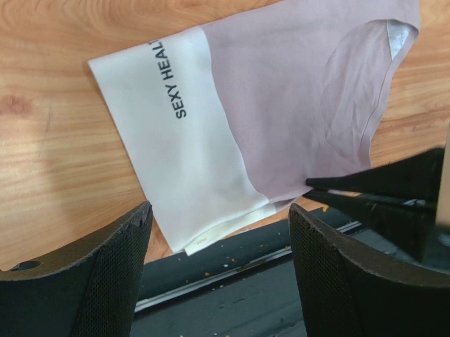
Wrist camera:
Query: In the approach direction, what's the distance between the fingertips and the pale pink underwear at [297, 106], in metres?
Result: About 0.125 metres.
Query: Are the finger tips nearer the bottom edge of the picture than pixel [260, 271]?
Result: No.
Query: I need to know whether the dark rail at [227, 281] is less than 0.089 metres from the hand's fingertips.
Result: No.
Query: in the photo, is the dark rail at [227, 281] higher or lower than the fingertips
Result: Lower.
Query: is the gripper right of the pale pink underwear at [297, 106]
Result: No.
